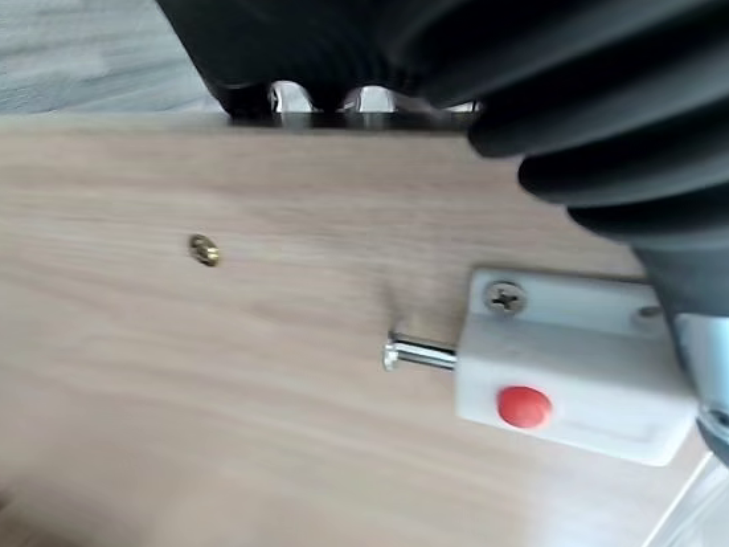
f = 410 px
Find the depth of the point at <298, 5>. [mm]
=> 71 mm
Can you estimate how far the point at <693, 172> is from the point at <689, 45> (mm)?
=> 15 mm
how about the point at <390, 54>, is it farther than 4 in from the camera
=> nope
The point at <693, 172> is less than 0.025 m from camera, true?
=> nope
